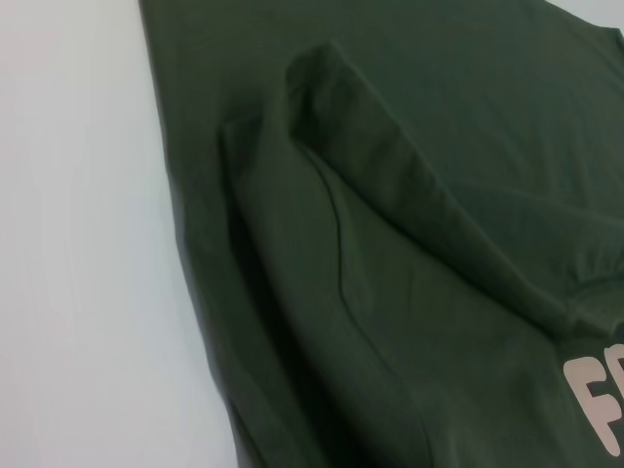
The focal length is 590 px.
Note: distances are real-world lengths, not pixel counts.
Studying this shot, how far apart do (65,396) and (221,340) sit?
0.173 ft

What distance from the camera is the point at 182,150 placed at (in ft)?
0.790

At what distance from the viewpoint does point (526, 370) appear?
277mm

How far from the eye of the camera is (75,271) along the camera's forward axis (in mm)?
193

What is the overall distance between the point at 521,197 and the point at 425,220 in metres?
0.094

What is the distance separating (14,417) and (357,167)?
0.611 feet

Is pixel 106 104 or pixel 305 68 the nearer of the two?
pixel 106 104

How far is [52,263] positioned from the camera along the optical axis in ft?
0.624

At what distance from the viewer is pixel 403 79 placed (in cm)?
36.5

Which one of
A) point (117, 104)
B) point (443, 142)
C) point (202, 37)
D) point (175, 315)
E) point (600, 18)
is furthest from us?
point (600, 18)

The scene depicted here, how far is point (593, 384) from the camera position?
302 millimetres

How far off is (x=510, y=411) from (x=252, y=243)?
0.135m

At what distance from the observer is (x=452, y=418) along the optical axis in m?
0.238

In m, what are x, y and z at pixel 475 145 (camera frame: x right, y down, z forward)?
(0.104, -0.057, 0.366)

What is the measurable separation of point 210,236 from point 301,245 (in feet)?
0.129

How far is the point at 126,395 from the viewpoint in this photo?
0.181 metres

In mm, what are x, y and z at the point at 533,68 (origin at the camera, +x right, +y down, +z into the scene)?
(179, -133, 471)

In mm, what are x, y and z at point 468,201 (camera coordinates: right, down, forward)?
(90, -20, 330)

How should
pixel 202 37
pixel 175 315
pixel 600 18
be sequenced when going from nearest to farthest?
pixel 175 315
pixel 202 37
pixel 600 18

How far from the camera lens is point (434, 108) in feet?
1.199

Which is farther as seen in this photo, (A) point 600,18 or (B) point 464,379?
(A) point 600,18

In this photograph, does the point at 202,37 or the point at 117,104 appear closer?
the point at 117,104
